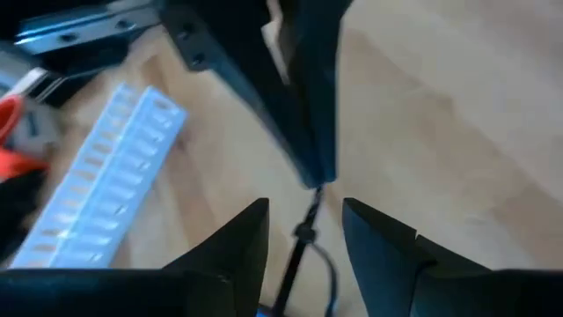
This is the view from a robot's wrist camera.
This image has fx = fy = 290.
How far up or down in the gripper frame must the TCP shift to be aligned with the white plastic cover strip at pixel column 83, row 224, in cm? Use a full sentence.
The tool-frame vertical offset from the gripper line to the white plastic cover strip at pixel column 83, row 224 comes out to 6.7 cm down.
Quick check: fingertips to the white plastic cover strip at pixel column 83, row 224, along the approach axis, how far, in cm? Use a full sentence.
The forward offset of the white plastic cover strip at pixel column 83, row 224 from the gripper's fingertips along the approach axis is 9.5 cm.
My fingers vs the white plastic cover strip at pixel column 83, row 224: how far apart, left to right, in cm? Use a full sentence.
To line the gripper up with the white plastic cover strip at pixel column 83, row 224, it needs to move 16.9 cm left.
